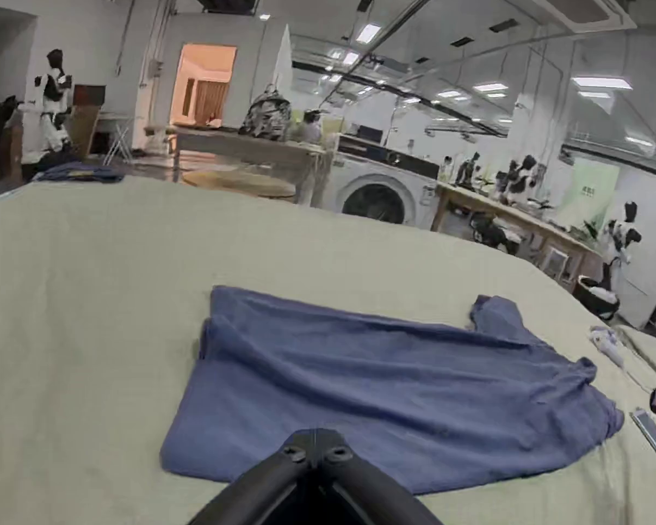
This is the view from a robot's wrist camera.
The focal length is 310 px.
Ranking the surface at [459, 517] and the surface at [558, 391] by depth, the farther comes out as the surface at [558, 391].
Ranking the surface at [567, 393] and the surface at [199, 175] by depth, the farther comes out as the surface at [199, 175].
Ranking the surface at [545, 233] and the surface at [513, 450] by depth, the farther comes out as the surface at [545, 233].
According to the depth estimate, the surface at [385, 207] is 167.3 centimetres from the camera.
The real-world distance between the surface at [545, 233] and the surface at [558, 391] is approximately 185.0 centimetres.
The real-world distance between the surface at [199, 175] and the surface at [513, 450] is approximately 202.5 centimetres.
